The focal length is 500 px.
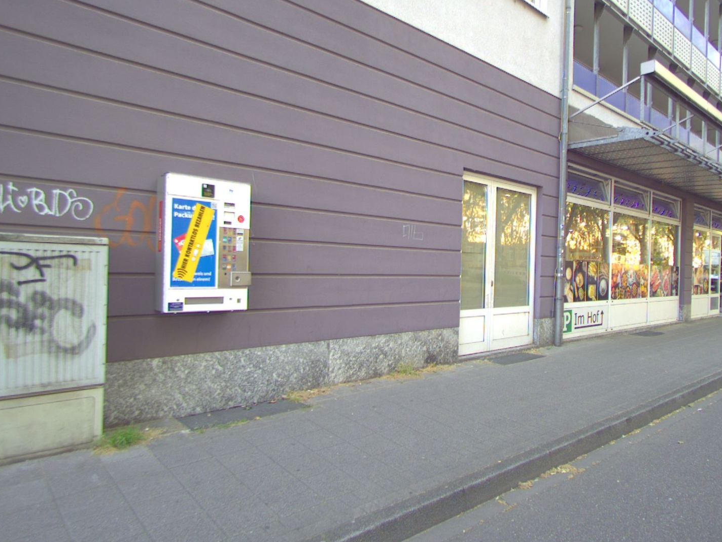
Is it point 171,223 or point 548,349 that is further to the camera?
point 548,349

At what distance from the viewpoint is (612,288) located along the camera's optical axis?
948cm

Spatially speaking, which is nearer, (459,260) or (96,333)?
(96,333)

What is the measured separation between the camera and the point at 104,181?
12.8 ft

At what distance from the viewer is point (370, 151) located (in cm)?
546

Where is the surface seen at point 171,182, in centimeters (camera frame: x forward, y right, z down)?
(392, -141, -64)

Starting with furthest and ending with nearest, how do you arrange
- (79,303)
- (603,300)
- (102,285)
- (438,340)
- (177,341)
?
(603,300), (438,340), (177,341), (102,285), (79,303)

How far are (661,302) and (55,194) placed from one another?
1172cm

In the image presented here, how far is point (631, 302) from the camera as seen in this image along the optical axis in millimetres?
10039

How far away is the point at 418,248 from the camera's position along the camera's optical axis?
5.94 metres

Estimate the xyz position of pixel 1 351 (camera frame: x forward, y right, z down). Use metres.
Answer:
(3.27, -2.17, 0.47)

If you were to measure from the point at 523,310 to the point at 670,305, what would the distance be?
6.22m

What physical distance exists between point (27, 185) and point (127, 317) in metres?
1.10

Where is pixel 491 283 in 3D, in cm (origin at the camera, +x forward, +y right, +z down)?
(706, 188, 17)

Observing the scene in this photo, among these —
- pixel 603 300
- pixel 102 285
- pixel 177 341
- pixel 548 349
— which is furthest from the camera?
pixel 603 300

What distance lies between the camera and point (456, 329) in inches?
253

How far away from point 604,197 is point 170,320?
8126 mm

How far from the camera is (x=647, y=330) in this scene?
32.9ft

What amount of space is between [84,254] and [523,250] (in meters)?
6.00

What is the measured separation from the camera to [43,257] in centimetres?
338

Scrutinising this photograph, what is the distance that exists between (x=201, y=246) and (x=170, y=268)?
298mm

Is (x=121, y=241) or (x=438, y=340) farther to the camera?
(x=438, y=340)

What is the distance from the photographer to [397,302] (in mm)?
5765
